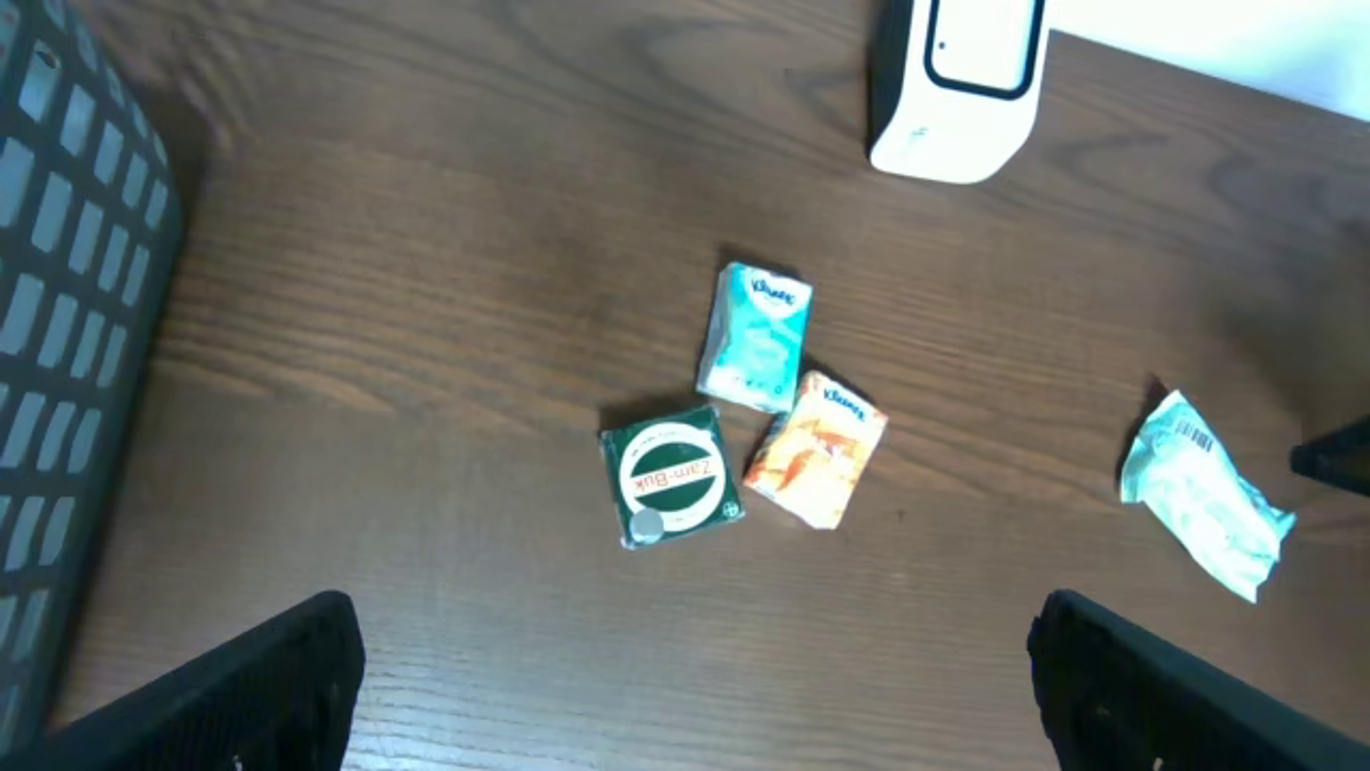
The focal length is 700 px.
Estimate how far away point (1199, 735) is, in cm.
6.1
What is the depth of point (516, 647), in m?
0.353
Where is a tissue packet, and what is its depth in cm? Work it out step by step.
Location: (1182, 480)
Opposite edges: (1136, 435), (1279, 554)
Size in the image = sqrt((1279 - 1136)**2 + (554 - 435)**2) = 186 px
Actual size ~ 11.6 cm
Distance from the camera = focal length * actual size / size in the image = 700 * 11.6 / 186 = 43.7 cm
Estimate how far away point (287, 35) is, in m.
0.386
